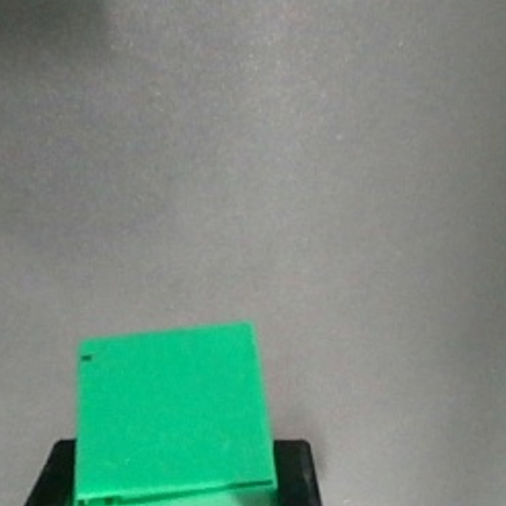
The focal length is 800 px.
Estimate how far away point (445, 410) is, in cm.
38.0
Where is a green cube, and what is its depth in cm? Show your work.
Location: (173, 447)
Endpoints: (75, 461), (270, 448)
Size in pixels = sqrt((270 - 75)^2 + (461 - 448)^2) = 195 px
True size: about 3.3 cm
Depth = focal length * true size / size in pixels = 800 * 3.3 / 195 = 13.5 cm
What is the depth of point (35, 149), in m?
0.220
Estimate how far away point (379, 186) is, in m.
0.256
